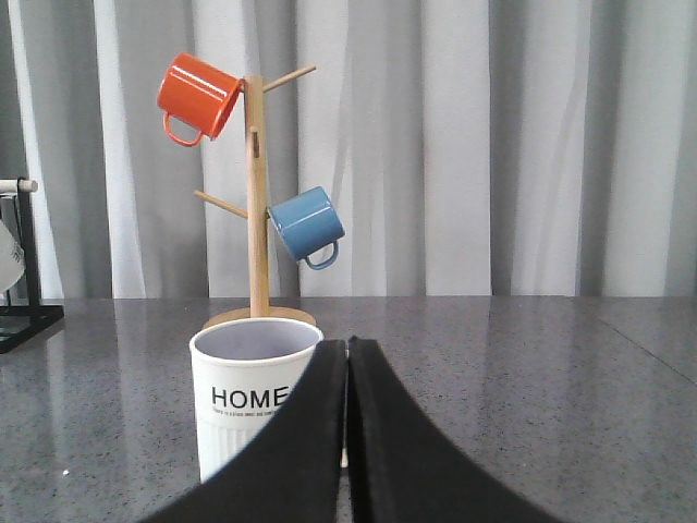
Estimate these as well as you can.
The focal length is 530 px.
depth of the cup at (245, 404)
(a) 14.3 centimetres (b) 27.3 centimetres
b
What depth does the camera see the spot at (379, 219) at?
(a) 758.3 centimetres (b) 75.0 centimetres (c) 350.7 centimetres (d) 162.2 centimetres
b
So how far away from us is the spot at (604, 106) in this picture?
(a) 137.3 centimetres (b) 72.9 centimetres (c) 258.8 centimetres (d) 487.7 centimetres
b
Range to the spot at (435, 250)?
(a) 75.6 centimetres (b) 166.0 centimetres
a
